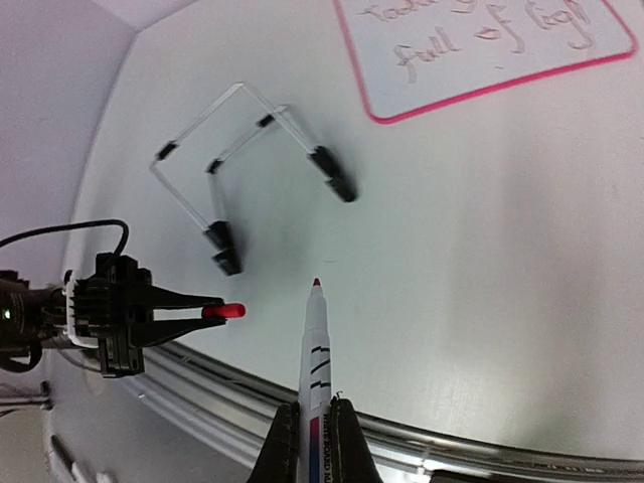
- proximity winner the spot at pixel [525, 32] vs the spot at pixel [162, 280]: The spot at pixel [525, 32]
- the spot at pixel [461, 157] or the spot at pixel [365, 147] farther away: The spot at pixel [365, 147]
- the spot at pixel [162, 280] to the spot at pixel [461, 157] straight line: 17 inches
- the spot at pixel [431, 426]/the spot at pixel [272, 290] farther from lens: The spot at pixel [272, 290]
- distance from camera to the spot at pixel [302, 189]: 16 inches
